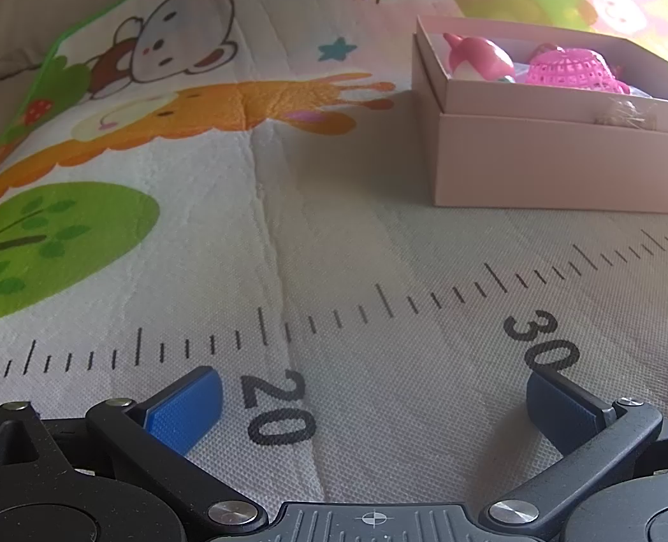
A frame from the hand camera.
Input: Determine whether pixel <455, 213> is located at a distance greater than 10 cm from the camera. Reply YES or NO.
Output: YES
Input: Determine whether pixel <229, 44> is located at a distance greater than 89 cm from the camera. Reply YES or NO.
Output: NO
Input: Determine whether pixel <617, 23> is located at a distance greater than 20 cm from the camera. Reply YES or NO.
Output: YES
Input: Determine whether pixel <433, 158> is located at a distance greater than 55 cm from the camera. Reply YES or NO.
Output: NO
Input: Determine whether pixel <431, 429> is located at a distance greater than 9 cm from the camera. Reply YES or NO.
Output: YES
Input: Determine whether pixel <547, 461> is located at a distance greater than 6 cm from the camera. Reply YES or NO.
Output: YES
